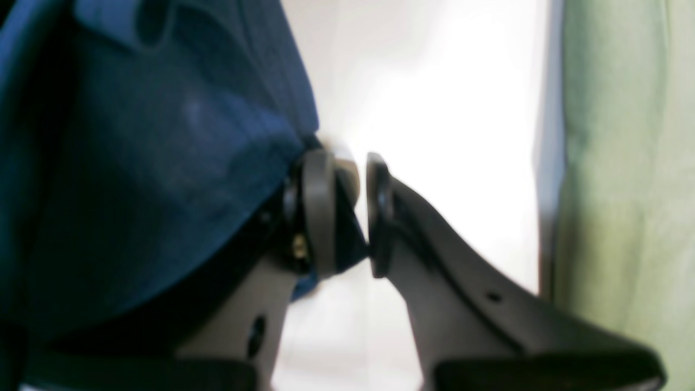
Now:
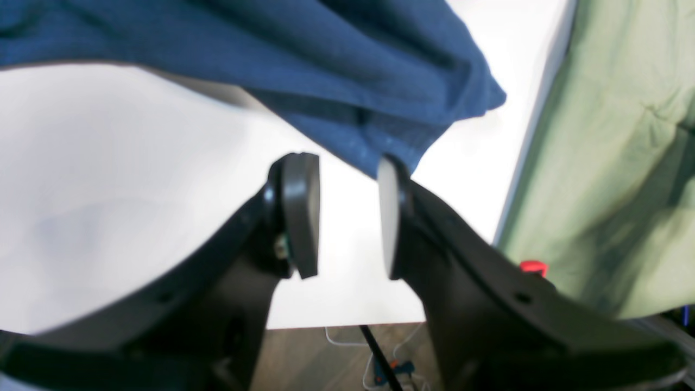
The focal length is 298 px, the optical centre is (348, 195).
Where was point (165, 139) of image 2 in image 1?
out of view
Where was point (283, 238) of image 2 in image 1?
on the gripper
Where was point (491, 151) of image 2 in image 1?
hidden
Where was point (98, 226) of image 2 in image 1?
out of view
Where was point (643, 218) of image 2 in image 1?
out of view
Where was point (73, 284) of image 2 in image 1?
out of view
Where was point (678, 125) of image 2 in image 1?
out of view
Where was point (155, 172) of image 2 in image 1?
out of view
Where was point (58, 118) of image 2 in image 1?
out of view
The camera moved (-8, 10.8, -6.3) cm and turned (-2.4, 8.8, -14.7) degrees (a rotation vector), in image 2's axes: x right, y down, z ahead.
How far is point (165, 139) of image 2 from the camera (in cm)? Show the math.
Same point in image 1: out of view, so can't triangulate
Depth ≈ 15.8 cm
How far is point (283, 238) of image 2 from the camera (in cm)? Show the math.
Same point in image 1: it moves with the camera, so can't triangulate
Depth ≈ 8.8 cm
